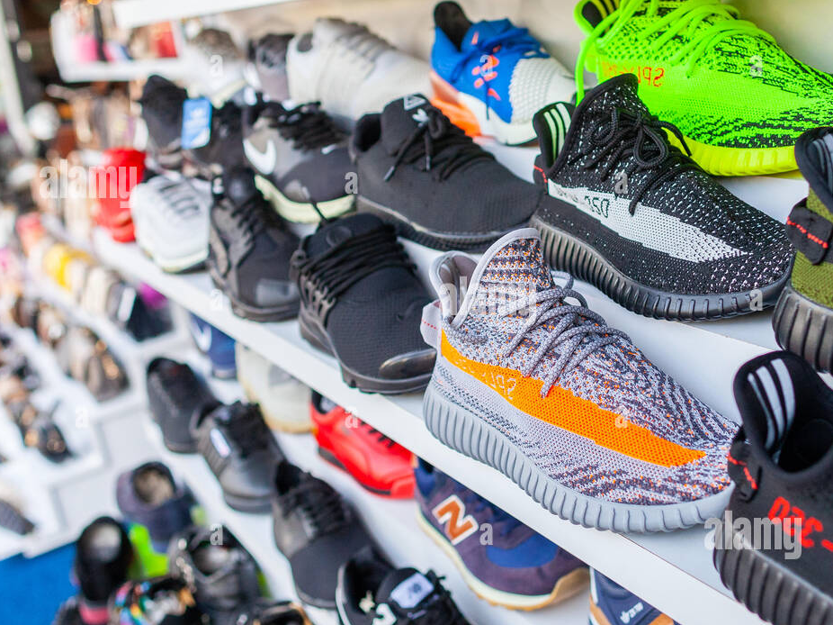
- How much is the width of the black mesh sneaker @ (649, 215)? (Unit: cm) Digits only.
= 10.6
- From where this photo was taken, how far away is the rubber outsole @ (544, 485)? (Unit: cm) Digits only.
= 52.2
